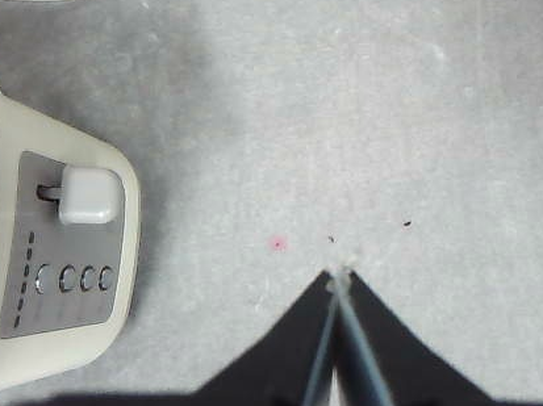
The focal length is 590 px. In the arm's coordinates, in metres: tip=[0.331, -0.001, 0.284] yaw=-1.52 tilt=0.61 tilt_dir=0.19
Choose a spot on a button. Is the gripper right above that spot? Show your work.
Button: pixel (70, 275)
Going straight down, the gripper lands at: (381, 297)
Offset right in the image ≈ -0.153 m
Offset up in the image ≈ 0.008 m
Image right, in the arm's axes = (cos(yaw), sin(yaw)) = (cos(-1.52), sin(-1.52)) = (0.051, -0.999)
Image up, in the arm's axes = (-sin(yaw), cos(yaw)) = (0.999, 0.051)
Move = offset right × image right + offset up × image up = -0.153 × (0.051, -0.999) + 0.008 × (0.999, 0.051) = (0.000, 0.153) m
Goal = tip + move = (0.331, -0.001) + (0.000, 0.153) = (0.331, 0.152) m
Length of the move = √(0.000² + 0.153²) = 0.153 m
Lined up (within 0.02 m)? 0.153 ≥ 0.02, so no
